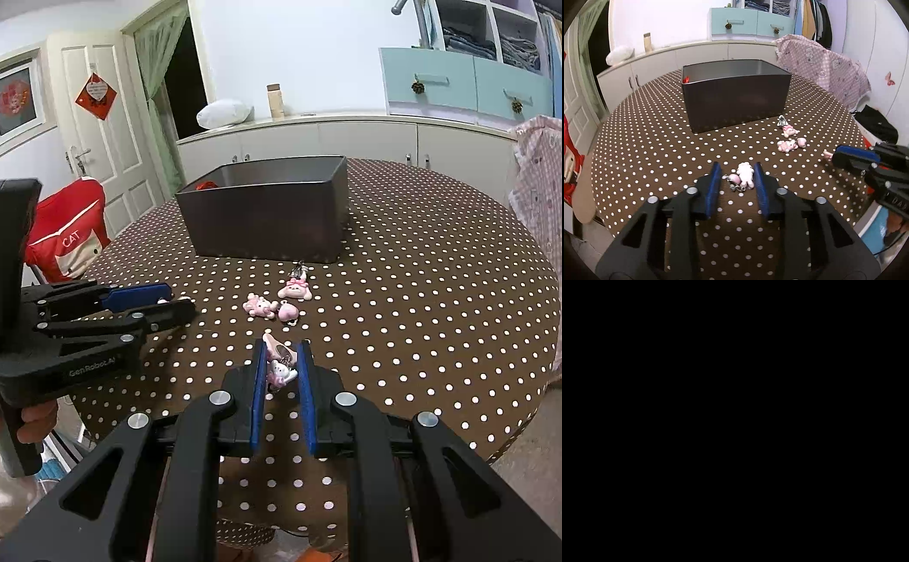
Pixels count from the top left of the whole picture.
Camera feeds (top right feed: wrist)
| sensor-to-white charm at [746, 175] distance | 11.7 centimeters |
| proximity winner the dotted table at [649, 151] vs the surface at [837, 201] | The surface at [837, 201] |
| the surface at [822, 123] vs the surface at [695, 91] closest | The surface at [695, 91] |
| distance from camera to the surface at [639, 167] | 11.7 centimeters |
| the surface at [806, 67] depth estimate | 74.2 centimeters |
